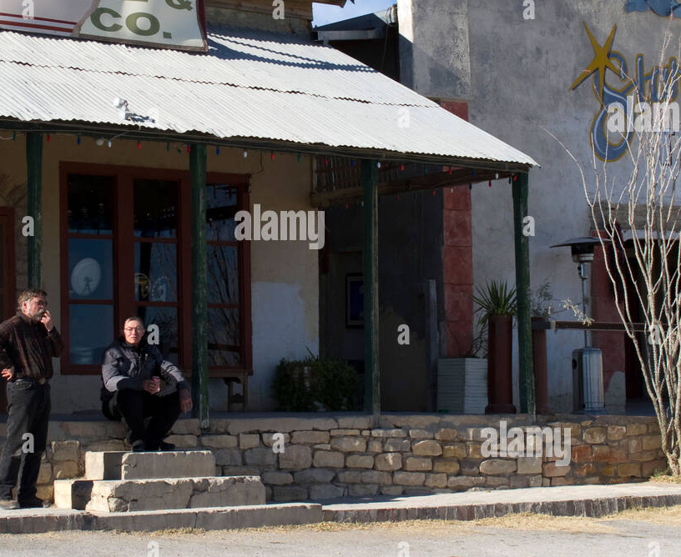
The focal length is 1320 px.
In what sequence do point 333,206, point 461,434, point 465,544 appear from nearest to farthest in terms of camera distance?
point 465,544
point 461,434
point 333,206

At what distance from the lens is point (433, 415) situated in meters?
11.7

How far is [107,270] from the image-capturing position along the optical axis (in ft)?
41.5

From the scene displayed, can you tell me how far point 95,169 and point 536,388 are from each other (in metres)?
4.78

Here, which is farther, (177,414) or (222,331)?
(222,331)

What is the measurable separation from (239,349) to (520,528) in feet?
14.0

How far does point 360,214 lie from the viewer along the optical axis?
15333mm

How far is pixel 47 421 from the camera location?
368 inches

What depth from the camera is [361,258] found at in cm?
1533

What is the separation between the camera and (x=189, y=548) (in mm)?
8044

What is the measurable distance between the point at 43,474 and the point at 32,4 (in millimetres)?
4337

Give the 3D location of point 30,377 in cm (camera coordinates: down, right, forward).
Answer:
(68, -214, 907)

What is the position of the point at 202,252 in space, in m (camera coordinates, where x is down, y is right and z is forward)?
(-0.21, -1.09, 10.45)

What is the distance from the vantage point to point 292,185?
545 inches

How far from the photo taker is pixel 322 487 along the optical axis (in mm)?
11037

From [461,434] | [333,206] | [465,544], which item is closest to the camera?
[465,544]

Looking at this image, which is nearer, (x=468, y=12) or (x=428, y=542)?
(x=428, y=542)

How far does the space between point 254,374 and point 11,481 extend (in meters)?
4.56

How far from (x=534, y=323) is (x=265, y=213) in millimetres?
2963

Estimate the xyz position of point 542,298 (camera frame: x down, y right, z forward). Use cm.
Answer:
(23, 224, 1479)

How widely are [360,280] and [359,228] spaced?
750 millimetres

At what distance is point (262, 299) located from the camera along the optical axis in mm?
13511

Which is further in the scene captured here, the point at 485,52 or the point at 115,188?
the point at 485,52
